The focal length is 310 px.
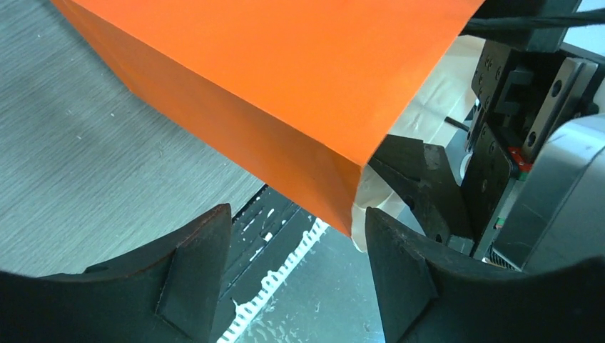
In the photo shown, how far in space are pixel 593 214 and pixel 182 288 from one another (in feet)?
0.34

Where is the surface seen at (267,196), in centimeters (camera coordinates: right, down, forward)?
(-4.7, 3.1, 41.1)

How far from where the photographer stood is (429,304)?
0.07 m

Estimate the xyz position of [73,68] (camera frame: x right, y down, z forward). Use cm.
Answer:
(-20.2, -9.2, 26.8)

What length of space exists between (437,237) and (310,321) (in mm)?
403

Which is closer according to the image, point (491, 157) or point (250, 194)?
point (491, 157)

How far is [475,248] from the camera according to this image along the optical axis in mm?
143

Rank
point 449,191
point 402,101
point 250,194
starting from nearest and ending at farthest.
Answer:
1. point 402,101
2. point 449,191
3. point 250,194

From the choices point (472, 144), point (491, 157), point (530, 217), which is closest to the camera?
point (530, 217)

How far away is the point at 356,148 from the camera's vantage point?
104mm

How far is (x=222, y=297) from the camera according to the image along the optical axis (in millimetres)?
394

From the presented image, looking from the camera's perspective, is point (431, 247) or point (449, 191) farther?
point (449, 191)

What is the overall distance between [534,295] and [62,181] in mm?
344

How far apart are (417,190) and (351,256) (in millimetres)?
381

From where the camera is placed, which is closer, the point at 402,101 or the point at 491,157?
the point at 402,101

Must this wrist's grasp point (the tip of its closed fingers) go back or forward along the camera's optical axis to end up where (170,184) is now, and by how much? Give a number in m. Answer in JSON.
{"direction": "forward", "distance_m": 0.186}

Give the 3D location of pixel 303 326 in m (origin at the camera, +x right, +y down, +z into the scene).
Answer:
(0.002, 0.244, 0.491)

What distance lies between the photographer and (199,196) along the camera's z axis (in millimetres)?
357

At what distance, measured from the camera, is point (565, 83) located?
10.9 centimetres

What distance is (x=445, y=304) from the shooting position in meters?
0.07

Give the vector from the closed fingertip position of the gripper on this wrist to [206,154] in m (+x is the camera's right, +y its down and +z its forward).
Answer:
(-0.108, -0.039, 0.204)

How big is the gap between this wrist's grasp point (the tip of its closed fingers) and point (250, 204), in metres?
0.26

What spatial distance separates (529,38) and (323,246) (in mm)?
416

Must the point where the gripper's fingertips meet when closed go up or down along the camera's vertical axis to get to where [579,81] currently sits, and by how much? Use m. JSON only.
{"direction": "up", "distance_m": 0.050}

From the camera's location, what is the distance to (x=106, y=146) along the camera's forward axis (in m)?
0.29

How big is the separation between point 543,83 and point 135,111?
320 mm

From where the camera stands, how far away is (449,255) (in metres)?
0.08
